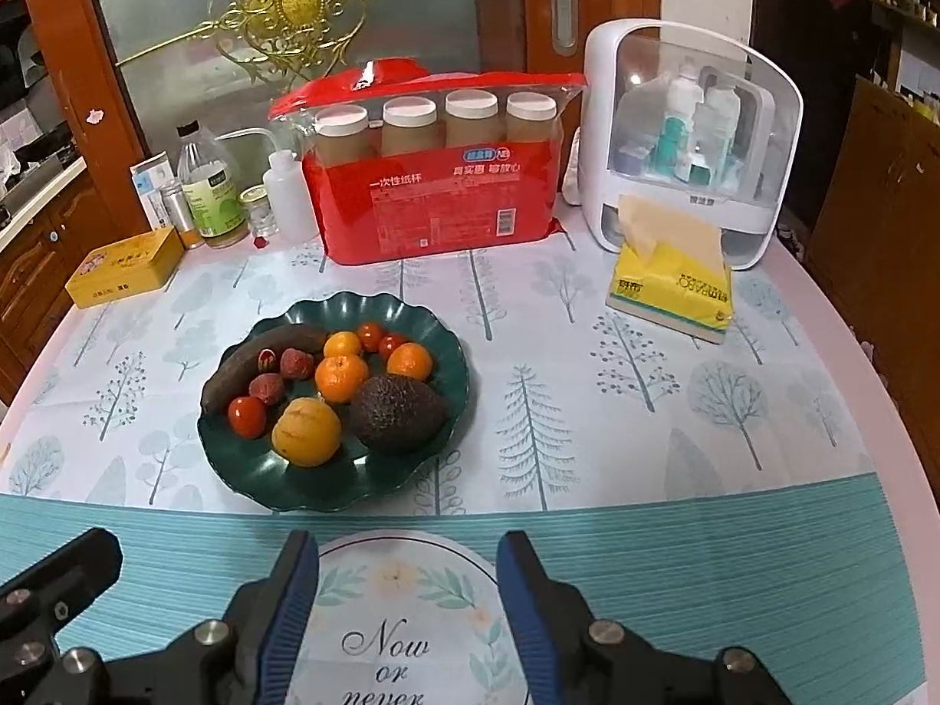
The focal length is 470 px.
Prompt: Is the avocado too wide to grasp if the fingers open to 27 millimeters? Reply YES or NO.
Response: YES.

Prompt: To bring the avocado to the long dark brown fruit near (248,364), should the robot move it toward the left or the right side of the image?
Response: left

Prompt: Relative to the tangerine, is the dark green scalloped plate near (251,483) up or down in the image?
Response: down

Prompt: Is the 100 millimeters opening of the gripper too small for the yellow-orange citrus? Reply YES or NO.
Response: NO.

